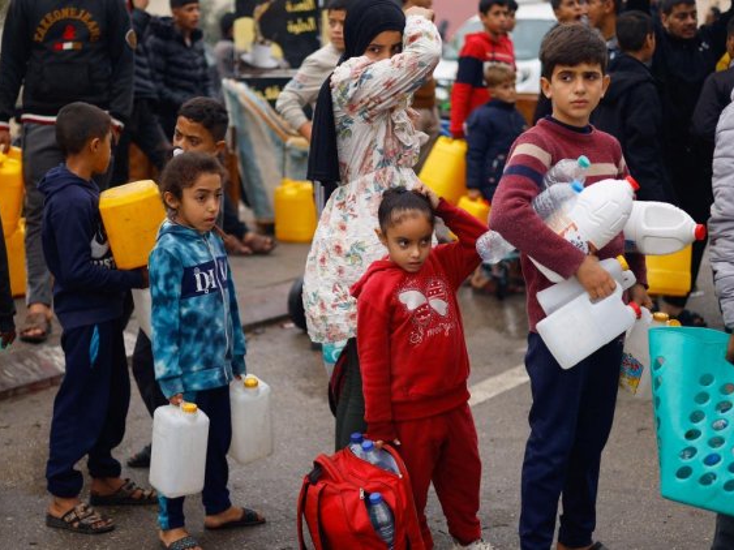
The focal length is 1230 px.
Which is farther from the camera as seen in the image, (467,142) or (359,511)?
(467,142)

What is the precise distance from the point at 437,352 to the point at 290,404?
230cm

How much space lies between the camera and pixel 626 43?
7010 mm

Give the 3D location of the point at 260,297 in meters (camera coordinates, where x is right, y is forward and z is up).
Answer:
(-0.70, 8.06, -0.15)

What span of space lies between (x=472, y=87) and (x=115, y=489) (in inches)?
197

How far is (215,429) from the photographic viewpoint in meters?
4.52

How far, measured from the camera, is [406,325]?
156 inches

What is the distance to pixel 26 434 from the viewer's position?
18.5 ft

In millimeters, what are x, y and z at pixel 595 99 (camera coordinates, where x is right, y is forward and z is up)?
(725, 3931, 557)

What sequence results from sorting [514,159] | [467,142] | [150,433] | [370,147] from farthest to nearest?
[467,142] → [150,433] → [370,147] → [514,159]

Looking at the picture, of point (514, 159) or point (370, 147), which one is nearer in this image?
point (514, 159)

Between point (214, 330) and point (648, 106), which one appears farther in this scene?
point (648, 106)

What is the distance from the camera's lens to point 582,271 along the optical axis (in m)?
3.73

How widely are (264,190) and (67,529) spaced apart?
5.96 m

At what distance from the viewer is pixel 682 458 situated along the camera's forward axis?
3.66 m

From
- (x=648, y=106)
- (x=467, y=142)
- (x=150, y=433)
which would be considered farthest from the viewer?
(x=467, y=142)

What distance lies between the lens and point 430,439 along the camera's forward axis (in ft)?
13.3

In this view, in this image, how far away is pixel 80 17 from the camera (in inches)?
268

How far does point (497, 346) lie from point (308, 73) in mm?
1943

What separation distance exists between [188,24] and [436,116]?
208 cm

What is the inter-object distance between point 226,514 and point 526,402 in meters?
2.07

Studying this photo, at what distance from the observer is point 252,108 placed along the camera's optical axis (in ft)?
33.9

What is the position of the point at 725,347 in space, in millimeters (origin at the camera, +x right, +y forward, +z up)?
(1069, 3698, -216)
